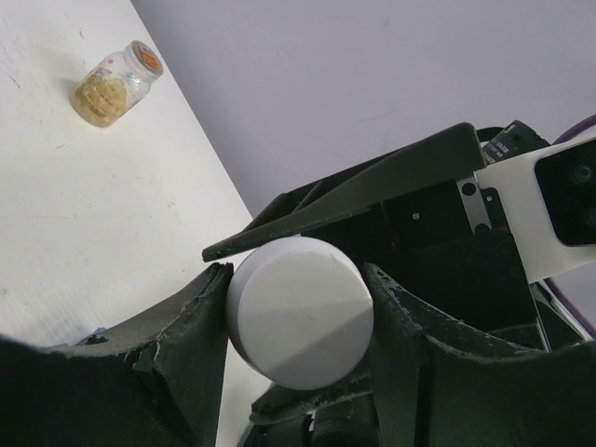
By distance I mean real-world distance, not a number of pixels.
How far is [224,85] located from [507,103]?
448 millimetres

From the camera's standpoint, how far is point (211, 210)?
526mm

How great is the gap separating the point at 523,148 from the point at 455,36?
1.315ft

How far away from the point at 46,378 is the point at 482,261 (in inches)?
6.45

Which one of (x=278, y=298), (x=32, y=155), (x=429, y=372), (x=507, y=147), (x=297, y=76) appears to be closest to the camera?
(x=429, y=372)

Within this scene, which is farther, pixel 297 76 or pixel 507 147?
pixel 297 76

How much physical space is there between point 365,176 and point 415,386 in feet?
0.310

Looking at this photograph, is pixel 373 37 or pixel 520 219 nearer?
pixel 520 219

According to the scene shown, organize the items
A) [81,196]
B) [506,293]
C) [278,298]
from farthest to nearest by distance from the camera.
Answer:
[81,196] → [506,293] → [278,298]

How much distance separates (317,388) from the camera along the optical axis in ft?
0.358

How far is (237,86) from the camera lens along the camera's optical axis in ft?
2.042

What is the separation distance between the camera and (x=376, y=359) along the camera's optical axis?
11.7 cm

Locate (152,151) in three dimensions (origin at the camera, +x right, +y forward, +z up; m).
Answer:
(-0.187, 0.466, 0.097)

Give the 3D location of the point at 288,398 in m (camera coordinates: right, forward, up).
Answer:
(-0.004, 0.135, -0.063)

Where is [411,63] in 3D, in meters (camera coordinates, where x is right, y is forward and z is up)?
(0.171, 0.548, 0.247)

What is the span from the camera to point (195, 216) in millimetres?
486

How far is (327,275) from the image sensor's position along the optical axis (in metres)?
0.105

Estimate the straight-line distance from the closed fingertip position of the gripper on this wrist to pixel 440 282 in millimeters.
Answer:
69

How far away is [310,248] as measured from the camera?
106mm

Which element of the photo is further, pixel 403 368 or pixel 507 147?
pixel 507 147

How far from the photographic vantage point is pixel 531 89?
51.3 centimetres

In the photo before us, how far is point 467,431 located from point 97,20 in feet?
1.997

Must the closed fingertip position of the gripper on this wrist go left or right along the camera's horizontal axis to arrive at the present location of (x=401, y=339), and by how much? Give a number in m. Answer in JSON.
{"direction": "right", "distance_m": 0.025}

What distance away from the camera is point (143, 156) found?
0.447 metres

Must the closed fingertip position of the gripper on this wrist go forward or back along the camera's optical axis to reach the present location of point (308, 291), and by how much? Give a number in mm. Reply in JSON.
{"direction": "back", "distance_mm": 45}

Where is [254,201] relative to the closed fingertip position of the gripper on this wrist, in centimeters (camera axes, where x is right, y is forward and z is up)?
(-7.9, 51.3, 6.4)

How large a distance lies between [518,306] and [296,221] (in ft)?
0.342
